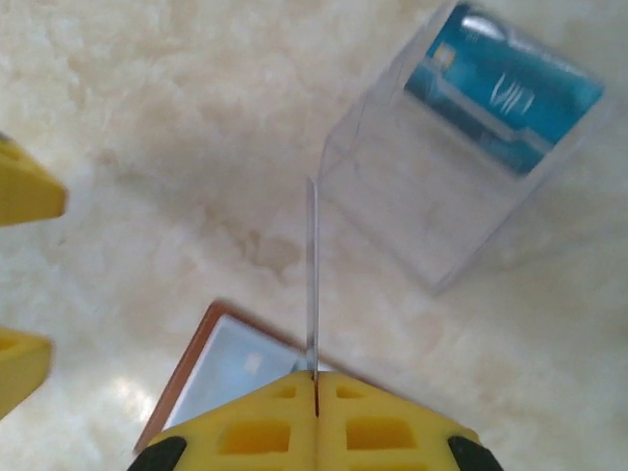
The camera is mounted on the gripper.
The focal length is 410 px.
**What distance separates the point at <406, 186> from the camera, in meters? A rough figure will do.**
I'd estimate 0.27 m.

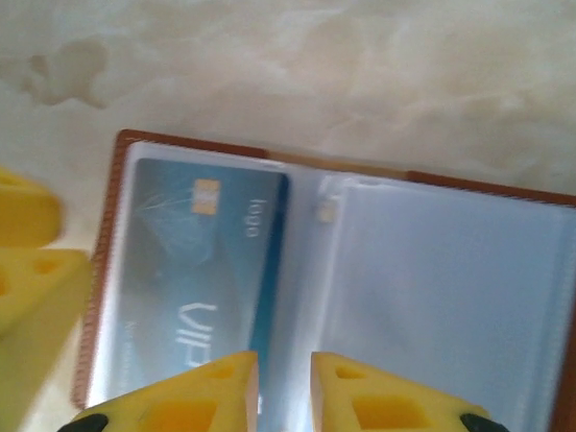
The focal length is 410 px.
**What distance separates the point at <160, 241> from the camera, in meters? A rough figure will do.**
I'd estimate 0.13 m.

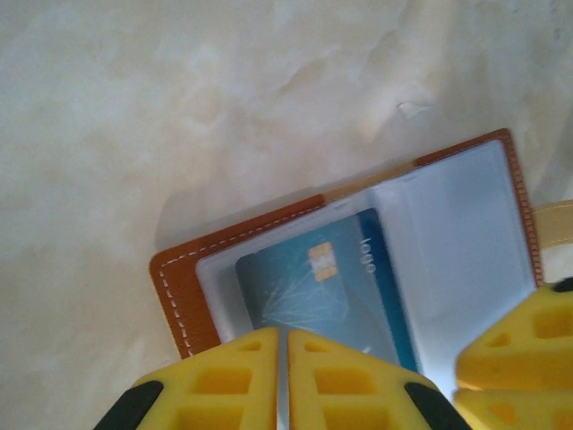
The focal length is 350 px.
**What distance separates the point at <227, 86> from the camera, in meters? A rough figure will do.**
I'd estimate 0.11 m.

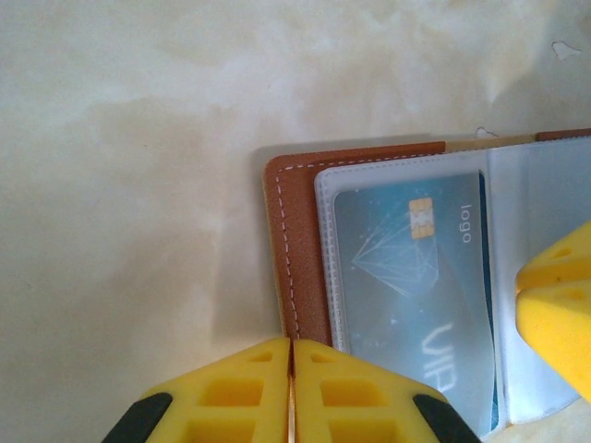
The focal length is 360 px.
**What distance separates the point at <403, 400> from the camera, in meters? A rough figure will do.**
I'd estimate 0.06 m.

